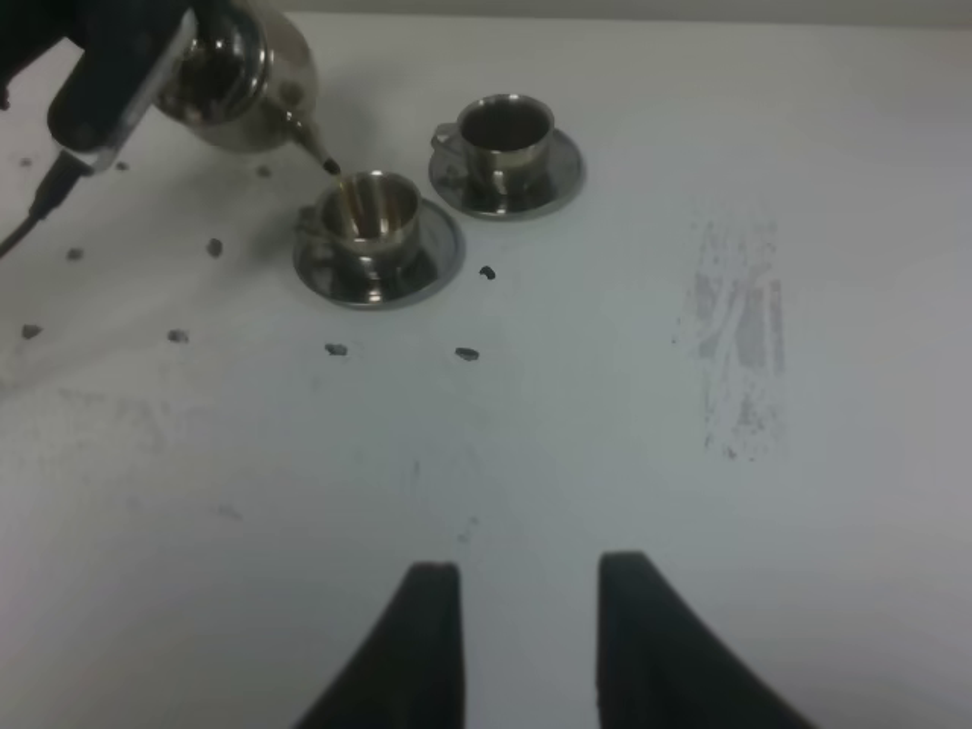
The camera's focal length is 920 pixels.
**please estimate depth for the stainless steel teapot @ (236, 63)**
41.3 centimeters.

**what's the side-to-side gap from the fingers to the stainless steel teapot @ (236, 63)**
Left by 10.4 centimeters.

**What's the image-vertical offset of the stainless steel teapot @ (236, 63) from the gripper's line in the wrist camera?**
Up by 3.8 centimeters.

